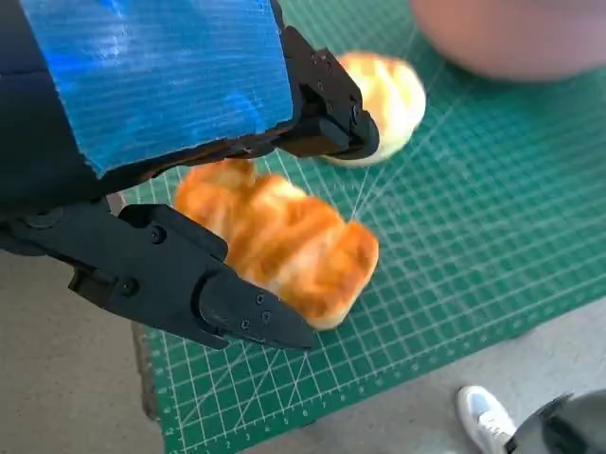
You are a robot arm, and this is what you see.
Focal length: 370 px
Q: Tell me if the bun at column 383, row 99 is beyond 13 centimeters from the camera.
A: yes
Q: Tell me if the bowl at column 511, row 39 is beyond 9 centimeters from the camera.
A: yes
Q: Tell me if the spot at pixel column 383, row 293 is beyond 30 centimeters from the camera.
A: no
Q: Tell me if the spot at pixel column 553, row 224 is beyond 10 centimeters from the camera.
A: yes
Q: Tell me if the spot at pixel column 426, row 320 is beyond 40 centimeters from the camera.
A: no
